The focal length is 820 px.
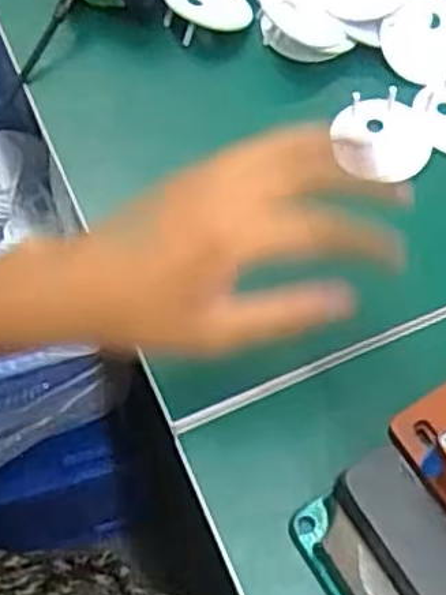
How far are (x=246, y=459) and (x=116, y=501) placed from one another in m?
0.47

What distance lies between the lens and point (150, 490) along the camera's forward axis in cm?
85.5

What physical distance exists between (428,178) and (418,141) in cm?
2.8

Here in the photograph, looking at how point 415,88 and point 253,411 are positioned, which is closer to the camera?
point 253,411

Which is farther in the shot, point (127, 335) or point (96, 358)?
point (96, 358)

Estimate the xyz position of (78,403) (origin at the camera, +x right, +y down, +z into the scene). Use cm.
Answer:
(-12.1, 8.8, 70.6)

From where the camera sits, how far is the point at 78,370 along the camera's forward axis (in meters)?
0.65

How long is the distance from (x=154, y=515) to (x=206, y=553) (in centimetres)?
6.7

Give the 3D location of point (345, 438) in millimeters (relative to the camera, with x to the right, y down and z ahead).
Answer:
(65, 75, 438)

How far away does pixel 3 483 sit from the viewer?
82.8 centimetres

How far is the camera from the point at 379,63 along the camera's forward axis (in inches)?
20.74

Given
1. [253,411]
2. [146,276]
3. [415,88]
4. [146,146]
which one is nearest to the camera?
[146,276]

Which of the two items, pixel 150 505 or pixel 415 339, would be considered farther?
pixel 150 505

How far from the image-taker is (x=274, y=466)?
1.407 ft

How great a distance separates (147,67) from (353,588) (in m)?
0.36

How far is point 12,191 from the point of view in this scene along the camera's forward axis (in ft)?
3.02

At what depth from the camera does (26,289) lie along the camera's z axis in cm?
37.0

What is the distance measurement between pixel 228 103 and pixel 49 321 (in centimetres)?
25.2

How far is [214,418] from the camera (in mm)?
430

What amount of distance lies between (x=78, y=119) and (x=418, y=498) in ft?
1.23

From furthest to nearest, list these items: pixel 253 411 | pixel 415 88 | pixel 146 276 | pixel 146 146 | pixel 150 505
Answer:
1. pixel 150 505
2. pixel 146 146
3. pixel 415 88
4. pixel 253 411
5. pixel 146 276

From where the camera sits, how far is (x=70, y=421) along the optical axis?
0.71 metres

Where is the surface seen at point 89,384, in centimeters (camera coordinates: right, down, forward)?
(-10.6, 6.9, 66.8)
